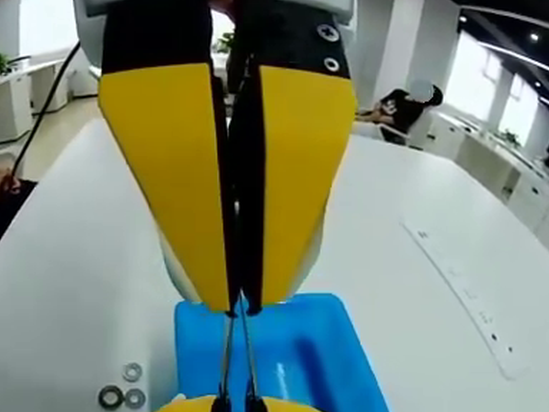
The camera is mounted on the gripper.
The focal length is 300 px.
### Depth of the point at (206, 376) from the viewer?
19 centimeters.

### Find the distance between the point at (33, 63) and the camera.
311 centimeters.

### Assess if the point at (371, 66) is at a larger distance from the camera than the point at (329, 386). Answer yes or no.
Yes.

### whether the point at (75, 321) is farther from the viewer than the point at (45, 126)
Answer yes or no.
No.

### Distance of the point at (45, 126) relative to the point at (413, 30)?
477 centimeters.

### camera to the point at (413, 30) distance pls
331 centimeters.

